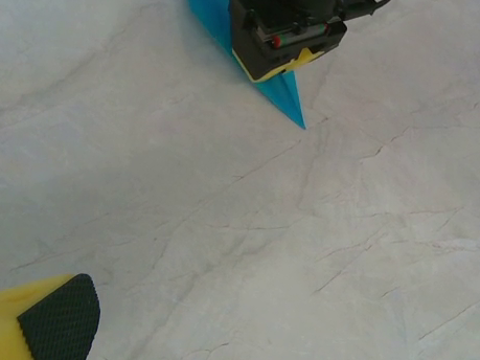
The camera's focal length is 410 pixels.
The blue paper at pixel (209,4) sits 12.5 inches from the gripper's fingertips.
